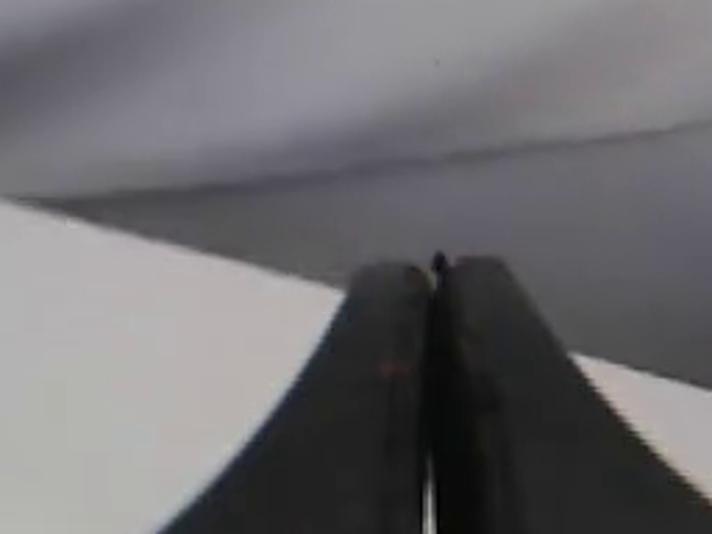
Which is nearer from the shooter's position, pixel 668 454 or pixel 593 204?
pixel 668 454

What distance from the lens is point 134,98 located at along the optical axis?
923 millimetres

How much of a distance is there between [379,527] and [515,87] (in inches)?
35.63

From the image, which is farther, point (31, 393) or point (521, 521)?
point (31, 393)

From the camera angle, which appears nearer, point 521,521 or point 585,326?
point 521,521

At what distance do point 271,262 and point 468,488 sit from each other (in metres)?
0.913

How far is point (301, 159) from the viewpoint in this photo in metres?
0.964

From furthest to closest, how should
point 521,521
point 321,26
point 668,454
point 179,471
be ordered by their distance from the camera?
point 321,26
point 668,454
point 179,471
point 521,521

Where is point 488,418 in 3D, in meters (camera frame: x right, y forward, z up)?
(0.009, 0.091, -0.010)

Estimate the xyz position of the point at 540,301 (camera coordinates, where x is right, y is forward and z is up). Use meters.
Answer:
(0.140, 1.048, -0.026)

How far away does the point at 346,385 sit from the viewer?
9.5 cm

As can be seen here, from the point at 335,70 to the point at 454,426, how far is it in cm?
85.0

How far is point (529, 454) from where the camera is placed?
86 mm

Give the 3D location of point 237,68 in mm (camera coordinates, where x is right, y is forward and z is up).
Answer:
(-81, 924, 134)

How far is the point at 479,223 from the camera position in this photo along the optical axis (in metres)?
1.012

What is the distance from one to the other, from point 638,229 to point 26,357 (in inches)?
22.11

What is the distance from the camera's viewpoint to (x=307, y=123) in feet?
3.124

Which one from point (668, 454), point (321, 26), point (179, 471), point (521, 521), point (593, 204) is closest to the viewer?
point (521, 521)

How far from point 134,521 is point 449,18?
1.671 feet

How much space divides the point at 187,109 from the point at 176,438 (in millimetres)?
401

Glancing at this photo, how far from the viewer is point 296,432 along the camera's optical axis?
0.089 meters

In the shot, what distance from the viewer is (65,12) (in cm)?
88.2

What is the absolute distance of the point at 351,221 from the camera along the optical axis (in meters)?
0.997
